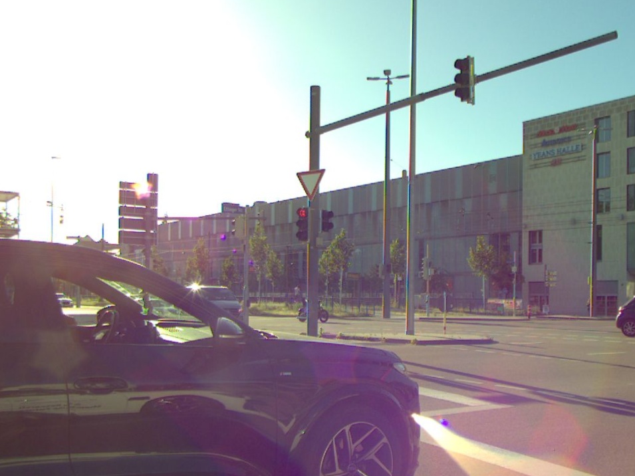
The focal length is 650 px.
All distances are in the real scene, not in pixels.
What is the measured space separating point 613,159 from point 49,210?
177 feet

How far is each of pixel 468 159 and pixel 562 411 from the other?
76542 millimetres

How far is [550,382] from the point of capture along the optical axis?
32.8 feet

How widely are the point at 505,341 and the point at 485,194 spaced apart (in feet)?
212

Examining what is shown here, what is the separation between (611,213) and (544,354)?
59.1 meters

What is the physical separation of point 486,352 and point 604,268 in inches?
2335

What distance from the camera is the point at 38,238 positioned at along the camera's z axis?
3.11 m

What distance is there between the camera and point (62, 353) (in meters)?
4.58

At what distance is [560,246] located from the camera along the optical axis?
71.5 metres

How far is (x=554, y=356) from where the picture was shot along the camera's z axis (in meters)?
13.6

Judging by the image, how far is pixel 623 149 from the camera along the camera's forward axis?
6742 centimetres

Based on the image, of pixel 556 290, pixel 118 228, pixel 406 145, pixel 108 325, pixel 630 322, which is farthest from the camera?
pixel 556 290

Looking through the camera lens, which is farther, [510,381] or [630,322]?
[630,322]

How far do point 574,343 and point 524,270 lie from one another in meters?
59.6

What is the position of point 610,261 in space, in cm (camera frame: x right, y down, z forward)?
(2917, 237, 6738)

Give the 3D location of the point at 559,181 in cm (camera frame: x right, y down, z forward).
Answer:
(2576, -563, 7232)

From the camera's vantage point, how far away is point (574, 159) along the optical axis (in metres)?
71.3

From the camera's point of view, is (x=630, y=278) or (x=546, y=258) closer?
(x=630, y=278)

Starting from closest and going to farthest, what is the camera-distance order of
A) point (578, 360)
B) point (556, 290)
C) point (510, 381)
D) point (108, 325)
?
1. point (108, 325)
2. point (510, 381)
3. point (578, 360)
4. point (556, 290)

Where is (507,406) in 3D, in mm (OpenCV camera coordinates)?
(2277, 1956, 7908)

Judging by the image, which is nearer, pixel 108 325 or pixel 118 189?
pixel 108 325

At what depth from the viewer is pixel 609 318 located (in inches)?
951

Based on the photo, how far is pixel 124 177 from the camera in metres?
32.4
